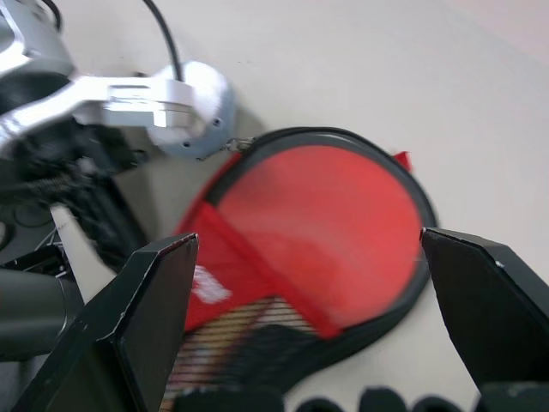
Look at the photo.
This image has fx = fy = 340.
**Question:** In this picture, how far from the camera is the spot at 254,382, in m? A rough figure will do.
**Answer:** The z-distance from the camera to the spot at 254,382 is 0.20 m.

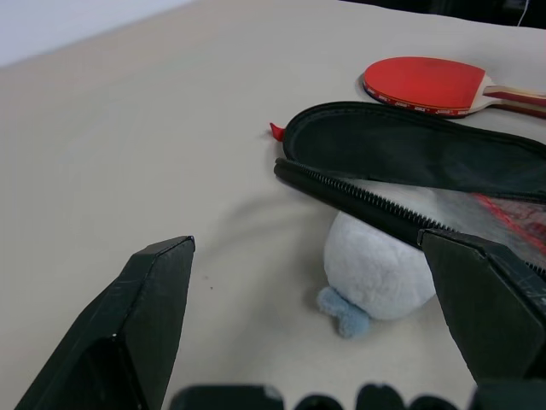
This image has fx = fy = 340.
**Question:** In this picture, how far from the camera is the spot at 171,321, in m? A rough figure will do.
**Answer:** The z-distance from the camera to the spot at 171,321 is 0.08 m.

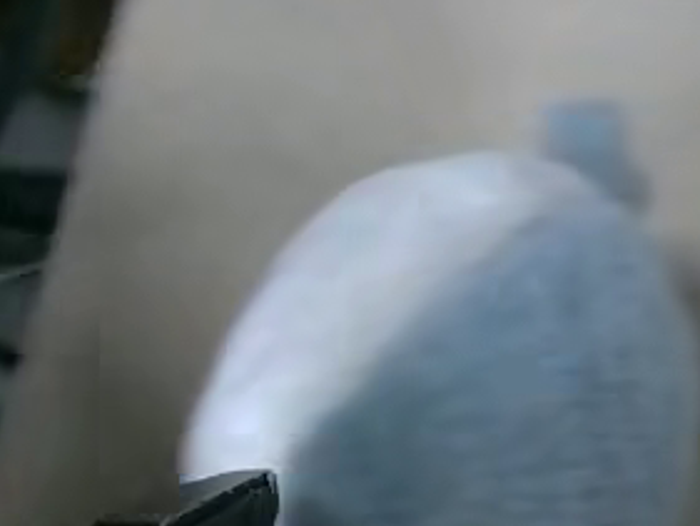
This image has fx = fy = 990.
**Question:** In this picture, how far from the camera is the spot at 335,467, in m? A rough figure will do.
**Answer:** The z-distance from the camera to the spot at 335,467 is 0.11 m.

